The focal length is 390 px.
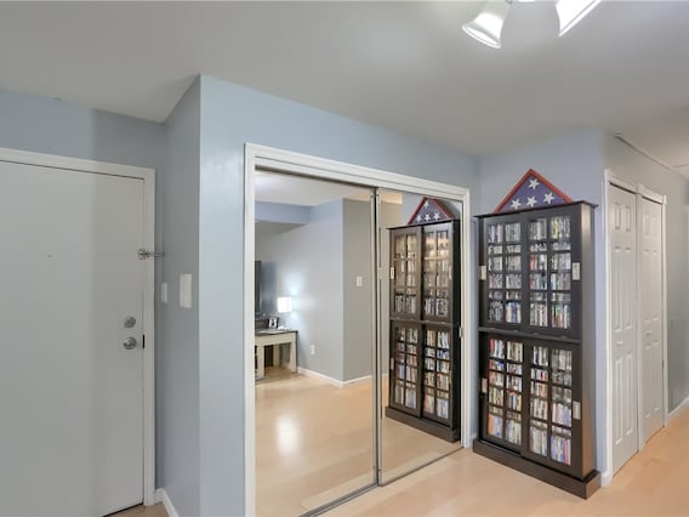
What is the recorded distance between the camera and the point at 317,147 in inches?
91.1

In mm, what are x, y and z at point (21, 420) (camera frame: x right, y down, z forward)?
(-1694, 849, 2086)

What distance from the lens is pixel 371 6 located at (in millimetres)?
1452

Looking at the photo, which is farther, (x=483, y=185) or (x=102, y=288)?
(x=483, y=185)

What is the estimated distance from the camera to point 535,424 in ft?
8.95

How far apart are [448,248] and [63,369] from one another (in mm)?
2727

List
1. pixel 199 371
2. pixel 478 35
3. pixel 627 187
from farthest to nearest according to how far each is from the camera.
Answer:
pixel 627 187
pixel 199 371
pixel 478 35

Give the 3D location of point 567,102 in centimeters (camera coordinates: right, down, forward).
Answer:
(129, -90, 226)

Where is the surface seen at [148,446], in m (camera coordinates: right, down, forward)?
(-1.20, 1.14, 2.42)

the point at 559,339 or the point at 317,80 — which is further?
the point at 559,339

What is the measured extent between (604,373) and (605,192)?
3.95 ft

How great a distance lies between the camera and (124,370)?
237cm

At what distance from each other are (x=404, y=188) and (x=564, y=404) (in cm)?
179

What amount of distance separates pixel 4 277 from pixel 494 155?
336cm

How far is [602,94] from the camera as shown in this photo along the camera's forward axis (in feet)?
7.02

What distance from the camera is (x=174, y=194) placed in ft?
7.46

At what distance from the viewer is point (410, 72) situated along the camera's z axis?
6.31ft

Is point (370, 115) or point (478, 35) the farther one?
point (370, 115)

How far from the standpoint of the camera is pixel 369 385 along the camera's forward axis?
307 cm

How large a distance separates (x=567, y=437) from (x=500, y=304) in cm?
97

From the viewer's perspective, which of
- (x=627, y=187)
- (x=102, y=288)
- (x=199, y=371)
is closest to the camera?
(x=199, y=371)

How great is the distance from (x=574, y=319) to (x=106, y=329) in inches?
114

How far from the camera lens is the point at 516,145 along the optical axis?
3007 millimetres
